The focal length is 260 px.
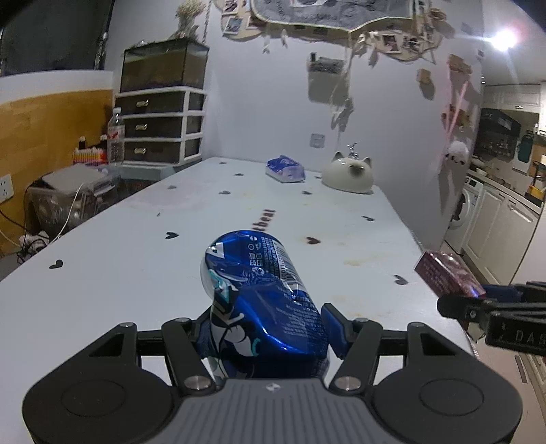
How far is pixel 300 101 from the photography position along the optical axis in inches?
33.88

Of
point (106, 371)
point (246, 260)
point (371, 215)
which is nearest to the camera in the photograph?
point (106, 371)

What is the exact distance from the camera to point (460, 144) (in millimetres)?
744

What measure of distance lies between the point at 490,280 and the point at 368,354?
8.062 ft

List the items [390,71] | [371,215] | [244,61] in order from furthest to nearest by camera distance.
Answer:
[244,61] → [390,71] → [371,215]

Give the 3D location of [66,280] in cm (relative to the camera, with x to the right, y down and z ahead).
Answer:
(-29.7, 4.4, 27.7)

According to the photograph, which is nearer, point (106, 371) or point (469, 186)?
point (106, 371)

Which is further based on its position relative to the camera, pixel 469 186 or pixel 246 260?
pixel 469 186

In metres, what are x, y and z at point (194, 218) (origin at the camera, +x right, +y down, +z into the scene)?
(-0.157, -0.064, 0.492)

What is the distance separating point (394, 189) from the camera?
37.28 inches

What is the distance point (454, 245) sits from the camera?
233.7 cm

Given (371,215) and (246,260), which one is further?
(371,215)

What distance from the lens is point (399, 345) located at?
3.48 inches

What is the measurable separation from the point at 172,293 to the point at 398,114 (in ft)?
3.222

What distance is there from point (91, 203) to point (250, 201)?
0.527 meters

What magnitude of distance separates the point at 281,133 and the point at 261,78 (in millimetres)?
249

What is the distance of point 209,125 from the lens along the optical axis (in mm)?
966

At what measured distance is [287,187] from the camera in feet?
2.431

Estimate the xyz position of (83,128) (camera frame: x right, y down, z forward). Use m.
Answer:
(-0.860, -0.552, 0.824)

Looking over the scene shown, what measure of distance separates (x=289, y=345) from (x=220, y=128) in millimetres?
1049

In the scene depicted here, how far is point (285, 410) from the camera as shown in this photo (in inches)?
2.00

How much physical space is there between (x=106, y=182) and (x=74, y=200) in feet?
0.447

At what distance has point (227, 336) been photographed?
10.9cm
